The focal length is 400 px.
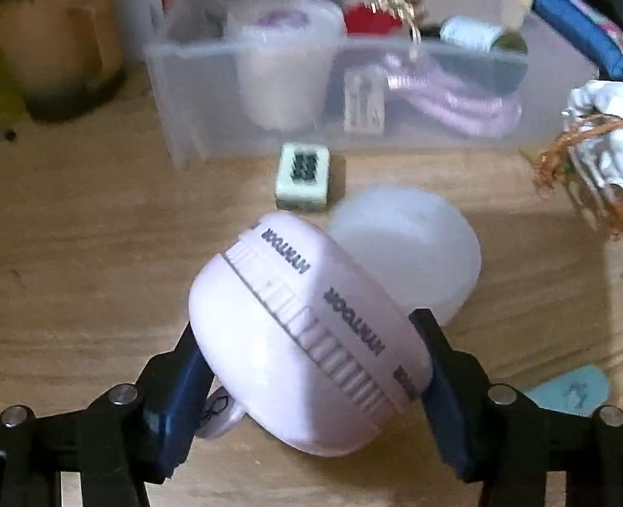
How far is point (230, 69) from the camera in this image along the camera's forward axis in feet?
0.532

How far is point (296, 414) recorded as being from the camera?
78 millimetres

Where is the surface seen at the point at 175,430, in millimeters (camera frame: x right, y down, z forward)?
(-28, 37, 73)

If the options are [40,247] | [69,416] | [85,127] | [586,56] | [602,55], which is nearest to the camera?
[69,416]

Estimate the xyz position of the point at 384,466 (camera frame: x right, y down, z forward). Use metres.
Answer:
(0.027, 0.080, 0.130)

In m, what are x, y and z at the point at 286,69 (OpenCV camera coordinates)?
(-0.012, -0.084, 0.168)

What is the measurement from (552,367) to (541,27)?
0.751ft

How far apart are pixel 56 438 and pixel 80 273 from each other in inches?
4.89

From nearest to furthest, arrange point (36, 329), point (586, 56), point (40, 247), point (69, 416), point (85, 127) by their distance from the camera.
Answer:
point (69, 416) < point (36, 329) < point (40, 247) < point (85, 127) < point (586, 56)

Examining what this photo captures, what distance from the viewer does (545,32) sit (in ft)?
0.693

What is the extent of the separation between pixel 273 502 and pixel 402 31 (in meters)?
0.266

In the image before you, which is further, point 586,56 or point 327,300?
point 586,56

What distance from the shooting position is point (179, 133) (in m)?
0.190

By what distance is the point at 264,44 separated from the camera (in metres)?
0.154

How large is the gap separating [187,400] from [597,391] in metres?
0.177

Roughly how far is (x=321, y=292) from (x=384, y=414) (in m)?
0.032

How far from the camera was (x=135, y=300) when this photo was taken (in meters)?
0.165

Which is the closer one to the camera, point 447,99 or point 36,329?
point 36,329

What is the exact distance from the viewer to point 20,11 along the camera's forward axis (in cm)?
15.4

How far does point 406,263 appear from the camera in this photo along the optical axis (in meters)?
0.148

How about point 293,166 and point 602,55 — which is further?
point 602,55

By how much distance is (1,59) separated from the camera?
0.205 meters

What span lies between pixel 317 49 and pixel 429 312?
12.3cm
